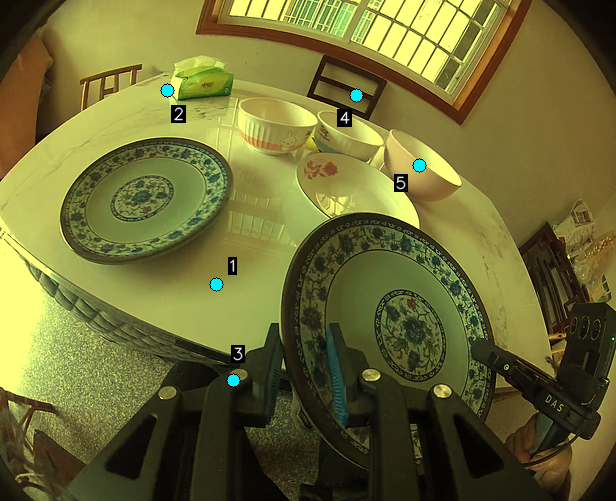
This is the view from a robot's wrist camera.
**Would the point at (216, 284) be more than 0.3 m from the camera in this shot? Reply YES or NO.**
NO

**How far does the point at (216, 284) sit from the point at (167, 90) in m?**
0.568

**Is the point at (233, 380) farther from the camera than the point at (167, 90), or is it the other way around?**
point at (167, 90)

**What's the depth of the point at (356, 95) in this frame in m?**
0.952

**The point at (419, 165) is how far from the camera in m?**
0.279

